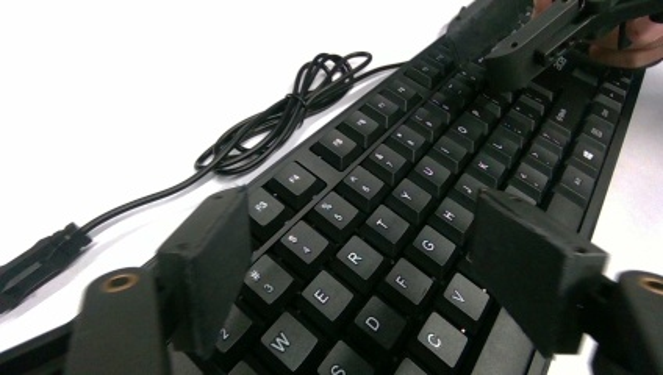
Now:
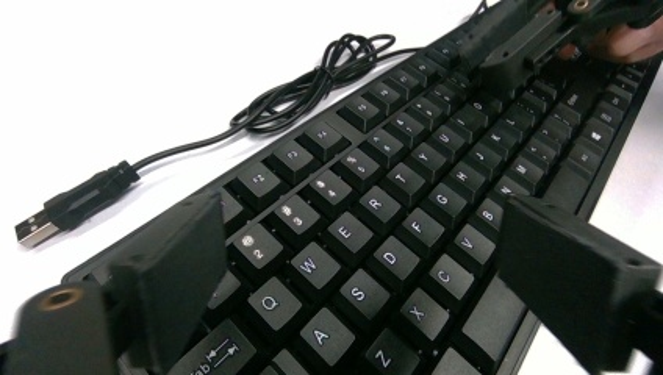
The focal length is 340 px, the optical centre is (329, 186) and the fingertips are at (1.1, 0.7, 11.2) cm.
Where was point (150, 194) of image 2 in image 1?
[106, 255]
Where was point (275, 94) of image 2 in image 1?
[246, 127]
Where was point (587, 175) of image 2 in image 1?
[581, 202]
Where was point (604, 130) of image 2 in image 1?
[594, 146]
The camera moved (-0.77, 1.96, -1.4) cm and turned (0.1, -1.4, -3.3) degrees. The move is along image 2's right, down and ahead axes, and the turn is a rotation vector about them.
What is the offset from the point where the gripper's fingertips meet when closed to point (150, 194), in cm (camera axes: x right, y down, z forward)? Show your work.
Same point in image 1: (106, 255)
Lens distortion: small
With the camera's turn undone = (106, 255) rotated by (-0.1, 1.4, 3.3) degrees = (114, 242)
Shift in y = 242 - 194 = 48 px
Pixels from centre = 242 - 186 = 56 px
Depth = (focal length * move down - pixels from centre * move ahead) / shift = (340 * 1.96 - 56 * (-1.4)) / 48 = (666.4 - (-78.4)) / 48 = 744.8 / 48 = 15.5 cm
Right of the camera = (x - centre x) * depth / focal length = (150 - 329) * 15.5 / 340 = -8.2 cm
Down from the camera = (y - centre y) * depth / focal length = (194 - 186) * 15.5 / 340 = 0.4 cm
From the fingertips = (right, down, depth) - fingertips = (-8.2, 0.4, 15.5) - (1.1, 0.7, 11.2) = (-9.3, -0.3, 4.3) cm
If I closed now, would that point be between the fingertips? no
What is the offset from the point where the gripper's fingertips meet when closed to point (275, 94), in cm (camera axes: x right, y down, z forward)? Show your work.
Same point in image 1: (246, 127)
Lens distortion: small
With the camera's turn undone = (246, 127) rotated by (-0.1, 1.4, 3.3) degrees = (258, 124)
Shift in y = 124 - 94 = 30 px
Pixels from centre = 124 - 186 = -62 px
Depth = (focal length * move down - pixels from centre * move ahead) / shift = (340 * 1.96 - (-62) * (-1.4)) / 30 = (666.4 - 86.8) / 30 = 579.6 / 30 = 19.3 cm
Right of the camera = (x - centre x) * depth / focal length = (275 - 329) * 19.3 / 340 = -3.1 cm
Down from the camera = (y - centre y) * depth / focal length = (94 - 186) * 19.3 / 340 = -5.2 cm
From the fingertips = (right, down, depth) - fingertips = (-3.1, -5.2, 19.3) - (1.1, 0.7, 11.2) = (-4.2, -5.9, 8.1) cm
If I closed now, would that point be between the fingertips? no
